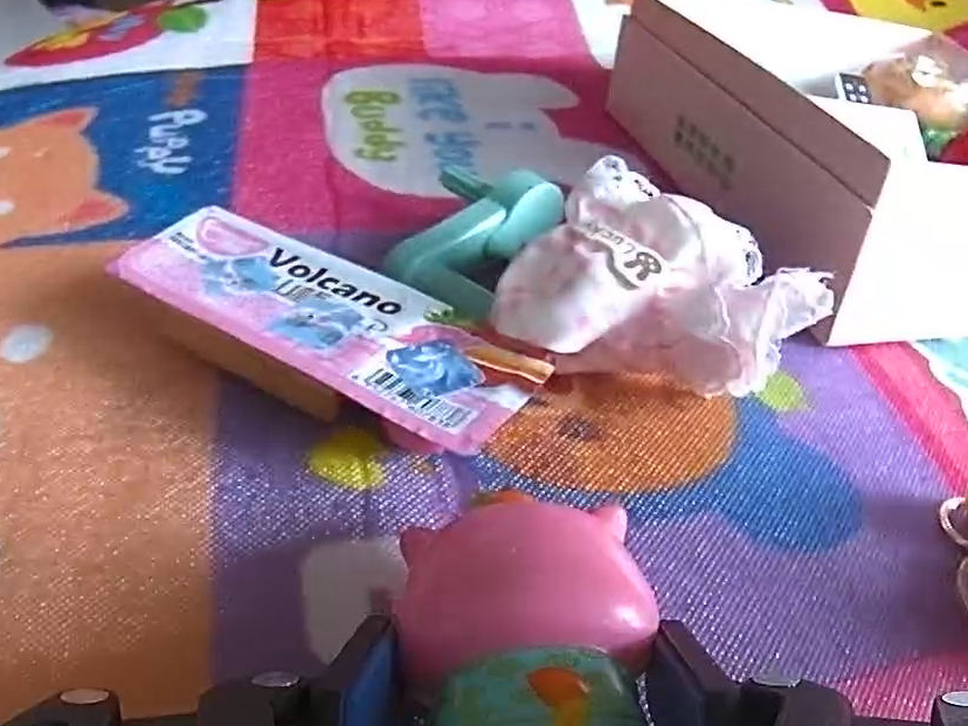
which is nearer, the pink pig toy seen at (x=517, y=596) or the open pink box seen at (x=905, y=208)
The pink pig toy

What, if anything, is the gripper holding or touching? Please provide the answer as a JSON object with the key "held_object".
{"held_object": "pink toy-like object with two small pointed ears and a green lower part"}

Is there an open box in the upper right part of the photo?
Yes, an open box is visible in the upper right part of the photo.

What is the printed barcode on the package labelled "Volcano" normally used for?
A barcode is normally scanned to identify a product, for example at a shop checkout.

